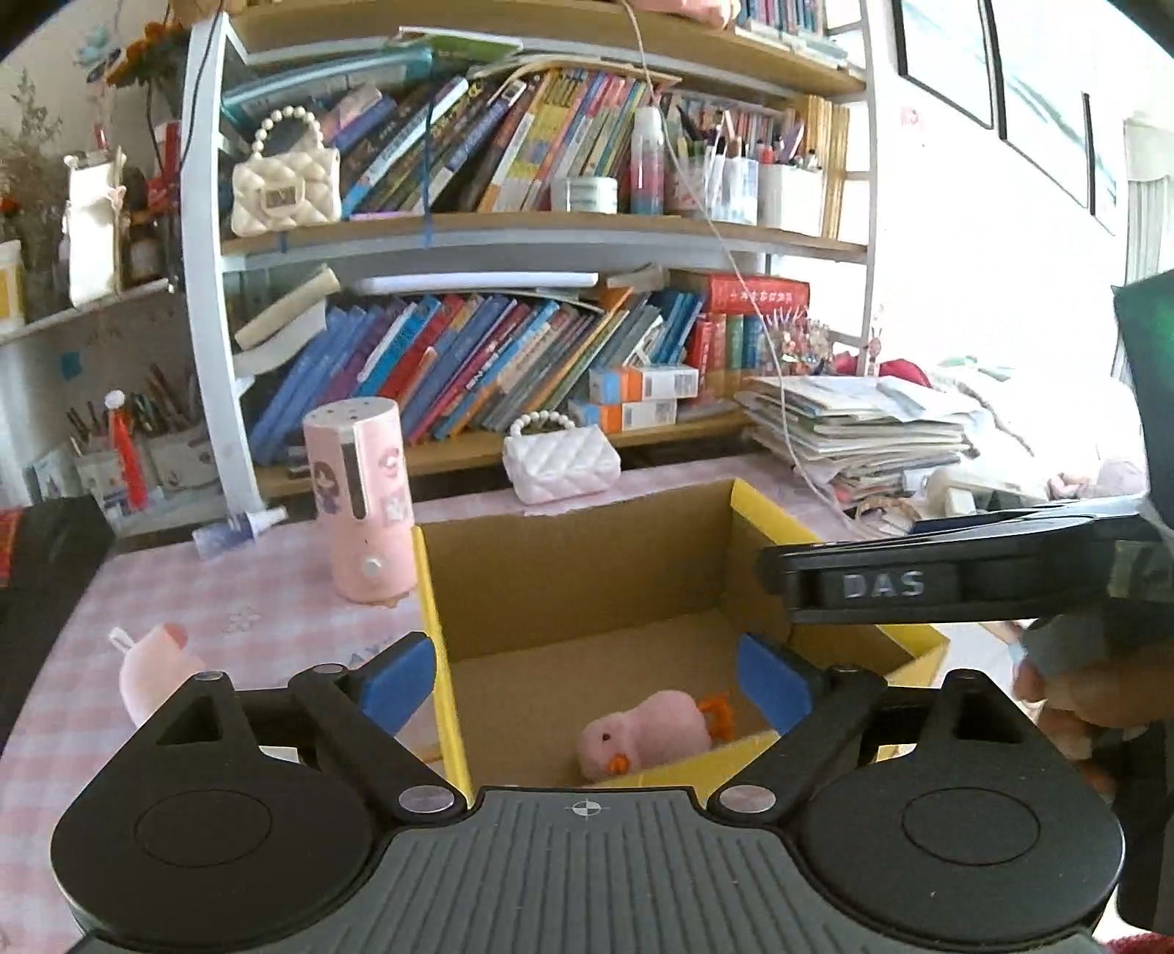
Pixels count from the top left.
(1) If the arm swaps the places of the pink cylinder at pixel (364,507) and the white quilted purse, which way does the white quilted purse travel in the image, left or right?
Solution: left
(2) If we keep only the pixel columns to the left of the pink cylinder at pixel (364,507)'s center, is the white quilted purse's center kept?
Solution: no
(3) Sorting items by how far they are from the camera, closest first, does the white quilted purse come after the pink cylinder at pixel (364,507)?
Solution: yes
